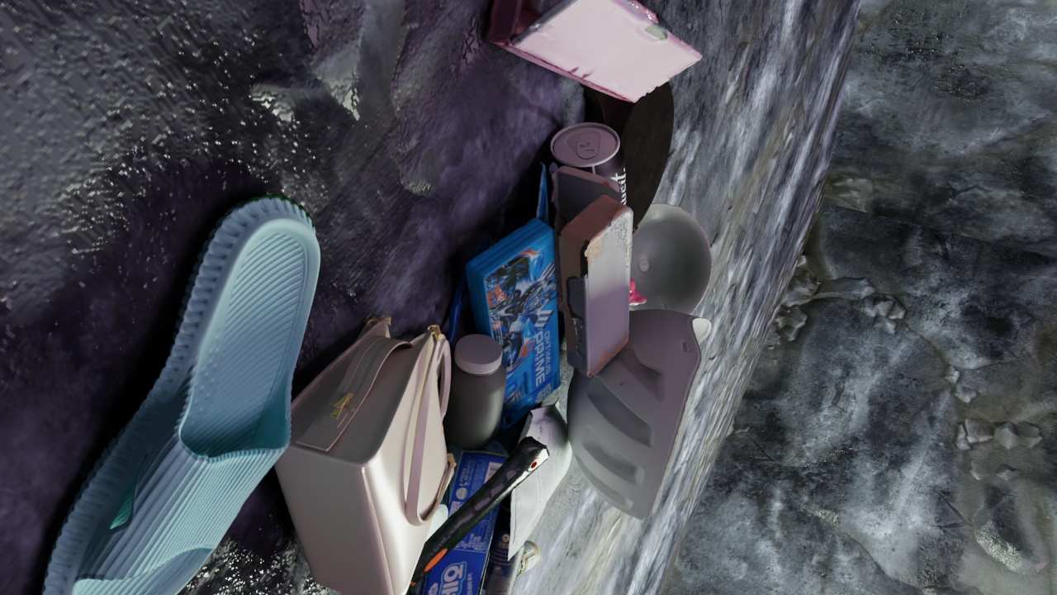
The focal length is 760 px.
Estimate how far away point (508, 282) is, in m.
0.753
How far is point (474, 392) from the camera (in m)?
0.691
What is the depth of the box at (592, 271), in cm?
77.3
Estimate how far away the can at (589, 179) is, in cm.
81.1
